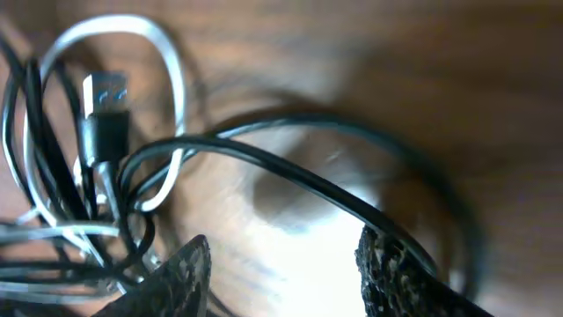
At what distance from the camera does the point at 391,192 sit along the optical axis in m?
0.085

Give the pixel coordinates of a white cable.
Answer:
(132,20)

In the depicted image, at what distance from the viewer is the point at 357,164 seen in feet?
0.283

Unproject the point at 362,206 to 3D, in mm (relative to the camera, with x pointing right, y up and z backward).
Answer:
(24, -14, -83)

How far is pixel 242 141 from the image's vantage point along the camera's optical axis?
0.102 meters

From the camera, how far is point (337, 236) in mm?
98

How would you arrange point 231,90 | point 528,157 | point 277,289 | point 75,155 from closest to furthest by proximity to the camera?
point 528,157 < point 231,90 < point 277,289 < point 75,155

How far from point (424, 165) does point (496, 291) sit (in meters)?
0.043

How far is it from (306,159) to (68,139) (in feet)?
0.441

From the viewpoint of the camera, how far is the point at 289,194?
101 mm

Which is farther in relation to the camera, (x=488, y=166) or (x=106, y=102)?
(x=106, y=102)

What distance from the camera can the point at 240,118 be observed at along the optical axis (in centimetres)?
9.9

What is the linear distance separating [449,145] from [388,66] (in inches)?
1.03

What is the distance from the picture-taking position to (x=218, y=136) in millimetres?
103

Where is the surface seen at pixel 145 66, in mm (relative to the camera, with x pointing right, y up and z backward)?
(-52, 35, -110)

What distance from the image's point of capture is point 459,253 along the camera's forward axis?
8.2cm

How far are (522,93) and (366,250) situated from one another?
0.059 metres

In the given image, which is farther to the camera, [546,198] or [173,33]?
[173,33]
